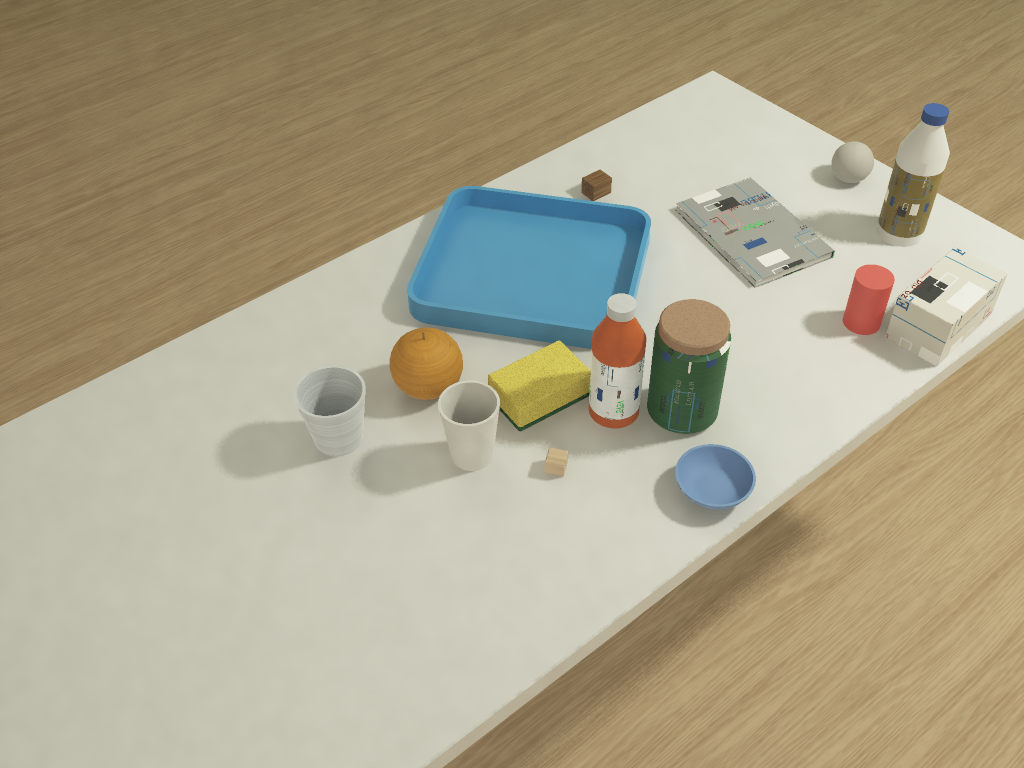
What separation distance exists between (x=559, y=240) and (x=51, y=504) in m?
0.701

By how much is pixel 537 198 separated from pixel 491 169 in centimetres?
115.1

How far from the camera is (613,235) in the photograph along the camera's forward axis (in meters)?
1.465

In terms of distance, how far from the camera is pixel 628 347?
1149 mm

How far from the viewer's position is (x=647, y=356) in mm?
1312

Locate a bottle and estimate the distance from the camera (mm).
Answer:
(915, 179), 1369 mm

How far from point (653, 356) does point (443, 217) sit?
41.0 centimetres

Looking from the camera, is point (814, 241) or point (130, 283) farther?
point (130, 283)

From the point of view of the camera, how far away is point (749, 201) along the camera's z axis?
1.497 metres

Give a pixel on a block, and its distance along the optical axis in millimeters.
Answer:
[596,185], 1505 millimeters

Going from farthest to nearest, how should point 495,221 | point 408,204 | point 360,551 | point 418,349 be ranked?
1. point 408,204
2. point 495,221
3. point 418,349
4. point 360,551

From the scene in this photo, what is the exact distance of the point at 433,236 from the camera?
1426 mm

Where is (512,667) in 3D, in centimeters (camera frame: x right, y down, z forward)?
(0.0, 26.6, 103.2)

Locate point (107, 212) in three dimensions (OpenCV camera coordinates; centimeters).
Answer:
(-92.4, -39.2, 251.0)

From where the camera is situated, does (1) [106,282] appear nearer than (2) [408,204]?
Yes

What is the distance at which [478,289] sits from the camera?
1395mm

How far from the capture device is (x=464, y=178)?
2577 mm

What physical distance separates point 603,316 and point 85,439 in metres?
0.622

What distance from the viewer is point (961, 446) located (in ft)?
6.535
